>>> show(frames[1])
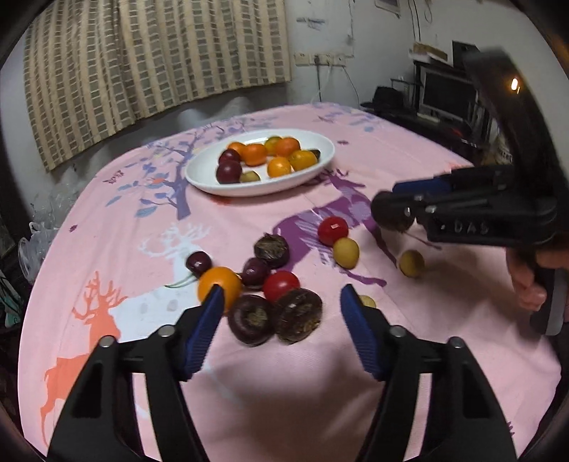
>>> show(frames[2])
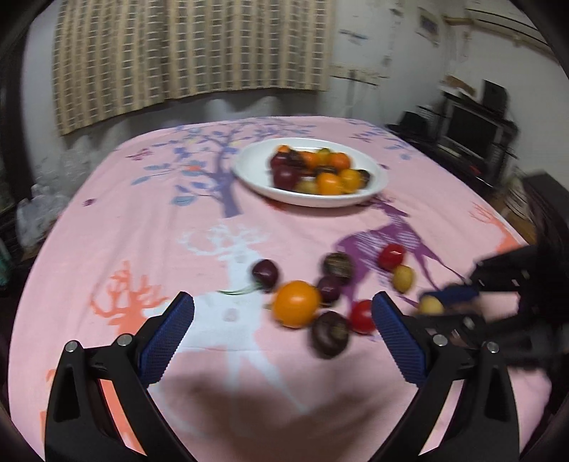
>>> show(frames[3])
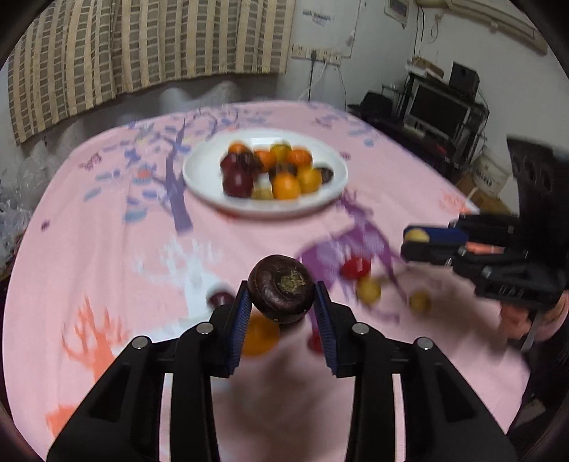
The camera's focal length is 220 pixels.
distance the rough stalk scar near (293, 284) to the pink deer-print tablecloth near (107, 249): 24 centimeters
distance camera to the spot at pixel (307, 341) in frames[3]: 18 centimeters
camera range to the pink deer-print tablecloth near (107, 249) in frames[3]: 21 centimeters
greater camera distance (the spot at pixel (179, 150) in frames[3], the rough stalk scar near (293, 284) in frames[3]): the spot at pixel (179, 150) in frames[3]
